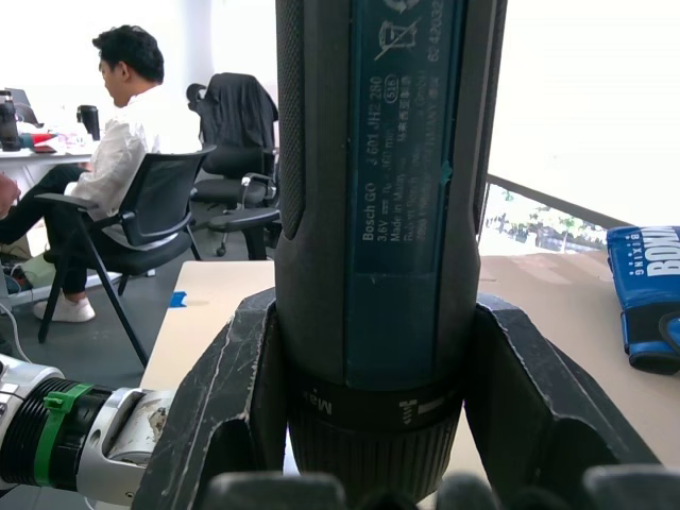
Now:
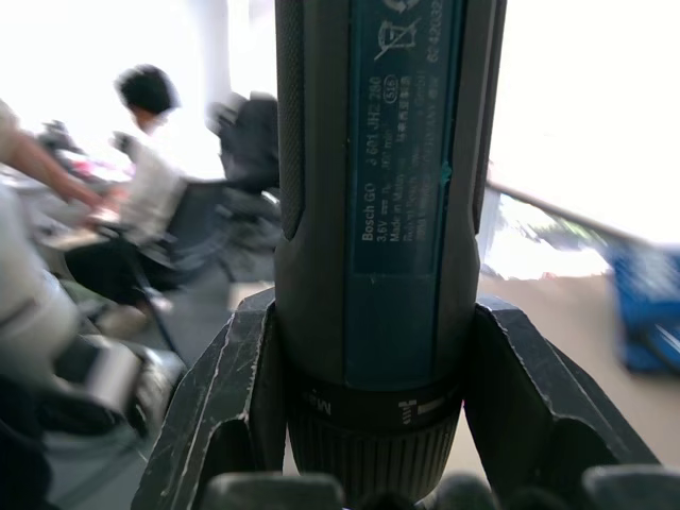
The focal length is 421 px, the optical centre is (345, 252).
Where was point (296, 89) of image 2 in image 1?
on the gripper
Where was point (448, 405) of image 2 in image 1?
on the gripper
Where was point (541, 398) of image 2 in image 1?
on the gripper
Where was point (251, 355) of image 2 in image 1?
on the gripper
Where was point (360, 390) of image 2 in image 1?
on the gripper
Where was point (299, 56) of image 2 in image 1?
on the gripper
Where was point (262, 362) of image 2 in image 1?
on the gripper
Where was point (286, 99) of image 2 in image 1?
on the gripper
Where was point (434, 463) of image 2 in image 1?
on the gripper
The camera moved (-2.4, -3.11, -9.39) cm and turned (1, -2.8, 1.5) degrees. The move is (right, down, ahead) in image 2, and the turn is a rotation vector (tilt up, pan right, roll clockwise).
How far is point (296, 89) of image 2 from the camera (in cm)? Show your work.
Same point in image 1: it moves with the camera, so can't triangulate
Depth ~ 6.1 cm
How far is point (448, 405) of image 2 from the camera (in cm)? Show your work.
Same point in image 1: it moves with the camera, so can't triangulate
Depth ~ 7.9 cm
